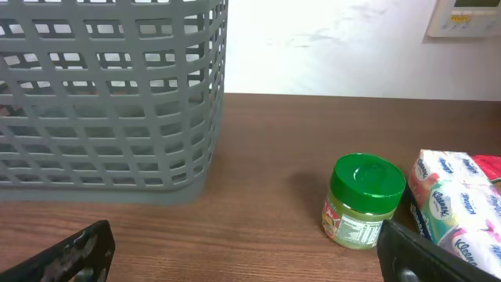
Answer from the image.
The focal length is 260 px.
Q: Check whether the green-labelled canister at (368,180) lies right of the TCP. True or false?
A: True
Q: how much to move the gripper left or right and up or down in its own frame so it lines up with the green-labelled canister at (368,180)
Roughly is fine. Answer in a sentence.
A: It's 11 cm right and 6 cm down in the gripper's frame.
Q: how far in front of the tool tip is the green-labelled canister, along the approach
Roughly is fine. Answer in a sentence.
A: That'd be 13 cm.
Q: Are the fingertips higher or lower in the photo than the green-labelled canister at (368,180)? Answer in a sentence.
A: The fingertips are lower in the photo.
